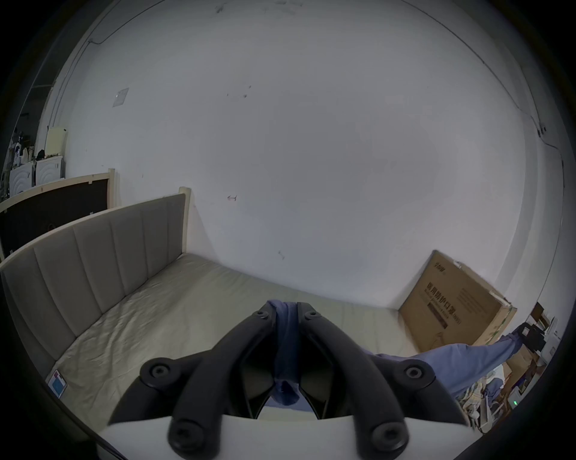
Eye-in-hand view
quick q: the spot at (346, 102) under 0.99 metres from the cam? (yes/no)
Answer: yes
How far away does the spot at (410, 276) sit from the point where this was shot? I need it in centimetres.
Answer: 86.2 centimetres.
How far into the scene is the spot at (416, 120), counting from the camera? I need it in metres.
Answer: About 0.599 metres from the camera.
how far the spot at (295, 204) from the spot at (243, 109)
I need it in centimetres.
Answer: roughly 55.2 centimetres
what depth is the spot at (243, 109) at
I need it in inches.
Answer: I'd estimate 26.8 inches.
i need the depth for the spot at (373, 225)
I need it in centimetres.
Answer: Roughly 79.4 centimetres from the viewpoint.
